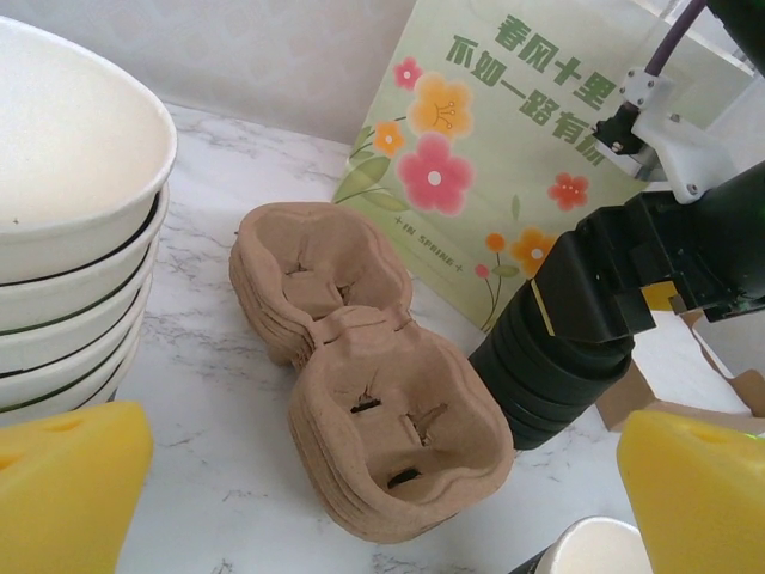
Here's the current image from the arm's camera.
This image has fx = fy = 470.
As the wrist camera sees it, which direction, left or right, takes the gripper away from contact with the top cup?
Answer: right
If a scanner read the photo column by column starting from the left, which would it reach first: the brown pulp cup carrier or the top cup?
Answer: the top cup
With two side-by-side cameras at this spot, which would have the smaller pixel offset between views: the top cup or the brown pulp cup carrier?
Answer: the brown pulp cup carrier
